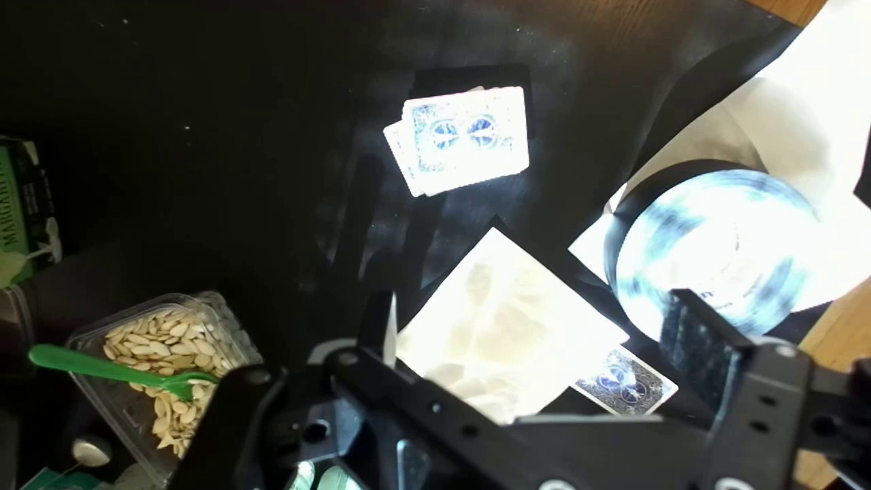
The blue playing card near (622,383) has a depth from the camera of 19.1in.
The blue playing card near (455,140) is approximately 3.7in in width.
